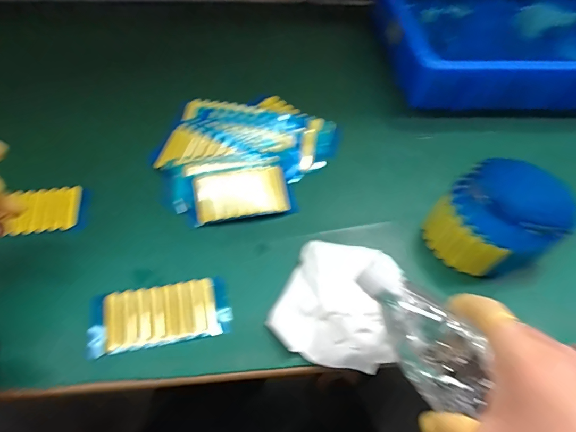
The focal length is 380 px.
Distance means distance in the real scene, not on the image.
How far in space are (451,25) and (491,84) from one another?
13.0 centimetres

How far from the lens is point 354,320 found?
0.328 metres

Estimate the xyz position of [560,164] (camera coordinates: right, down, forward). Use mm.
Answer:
(330, -63, 491)

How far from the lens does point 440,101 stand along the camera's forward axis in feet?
1.590

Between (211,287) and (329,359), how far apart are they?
116mm

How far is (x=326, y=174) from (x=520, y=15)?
0.380m

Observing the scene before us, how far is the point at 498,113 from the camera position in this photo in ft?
1.755

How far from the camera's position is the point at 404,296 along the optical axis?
0.273m

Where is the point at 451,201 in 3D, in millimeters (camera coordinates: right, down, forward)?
(148, -13, 360)

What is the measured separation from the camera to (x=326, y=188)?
41.1 centimetres

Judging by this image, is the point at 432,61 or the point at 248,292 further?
the point at 432,61

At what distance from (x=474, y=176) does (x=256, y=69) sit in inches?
22.29

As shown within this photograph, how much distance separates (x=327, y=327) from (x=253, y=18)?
639 millimetres

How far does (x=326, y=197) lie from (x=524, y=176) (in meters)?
0.185

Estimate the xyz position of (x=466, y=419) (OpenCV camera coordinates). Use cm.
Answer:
(10.8, 12.4, 24.0)

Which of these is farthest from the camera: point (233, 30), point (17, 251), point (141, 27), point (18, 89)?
point (233, 30)

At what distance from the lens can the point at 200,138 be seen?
0.395 m

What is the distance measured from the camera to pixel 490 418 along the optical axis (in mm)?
229

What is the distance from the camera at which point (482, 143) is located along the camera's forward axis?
500 mm

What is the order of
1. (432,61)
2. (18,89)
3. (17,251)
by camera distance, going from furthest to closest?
(432,61)
(18,89)
(17,251)

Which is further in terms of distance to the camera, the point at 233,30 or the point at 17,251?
the point at 233,30

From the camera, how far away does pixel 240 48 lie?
0.753 m

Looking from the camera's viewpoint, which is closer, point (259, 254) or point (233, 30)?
point (259, 254)
